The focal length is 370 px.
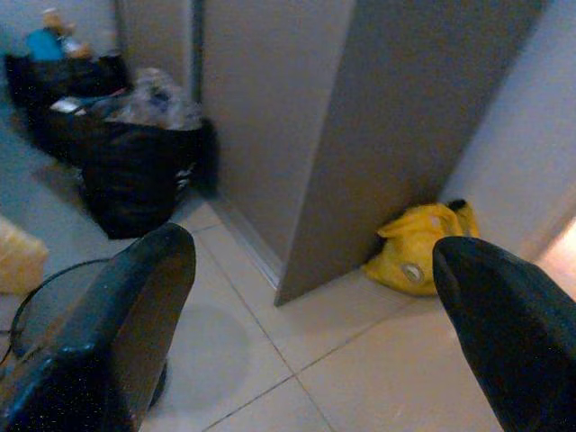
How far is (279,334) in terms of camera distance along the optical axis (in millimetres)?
909

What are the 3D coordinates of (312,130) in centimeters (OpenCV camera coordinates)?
(4.6, -15.3, 68.4)

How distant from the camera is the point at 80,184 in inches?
41.48

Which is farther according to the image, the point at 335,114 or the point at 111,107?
the point at 111,107

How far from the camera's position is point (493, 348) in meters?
0.075

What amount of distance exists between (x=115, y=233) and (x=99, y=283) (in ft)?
3.569

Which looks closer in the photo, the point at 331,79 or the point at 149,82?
the point at 331,79

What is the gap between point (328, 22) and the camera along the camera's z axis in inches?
24.08

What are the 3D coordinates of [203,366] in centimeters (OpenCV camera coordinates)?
(-19.1, 35.2, 83.0)

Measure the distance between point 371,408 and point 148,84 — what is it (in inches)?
40.37

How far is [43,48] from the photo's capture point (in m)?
1.206

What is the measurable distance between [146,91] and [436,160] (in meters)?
0.833

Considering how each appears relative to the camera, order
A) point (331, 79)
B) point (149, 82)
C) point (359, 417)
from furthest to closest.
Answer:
point (149, 82) → point (359, 417) → point (331, 79)

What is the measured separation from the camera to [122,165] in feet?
3.217

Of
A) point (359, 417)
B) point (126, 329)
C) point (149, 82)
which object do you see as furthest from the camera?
point (149, 82)

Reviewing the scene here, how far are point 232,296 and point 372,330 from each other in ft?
1.233

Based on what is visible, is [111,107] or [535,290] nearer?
[535,290]

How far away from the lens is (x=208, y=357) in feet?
2.769

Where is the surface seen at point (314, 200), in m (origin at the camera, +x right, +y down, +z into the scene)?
(0.055, -0.024, 0.766)

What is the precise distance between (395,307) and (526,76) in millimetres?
667

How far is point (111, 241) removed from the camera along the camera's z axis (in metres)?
1.046

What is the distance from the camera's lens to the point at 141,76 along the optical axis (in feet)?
3.451

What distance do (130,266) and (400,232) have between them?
96.4 cm
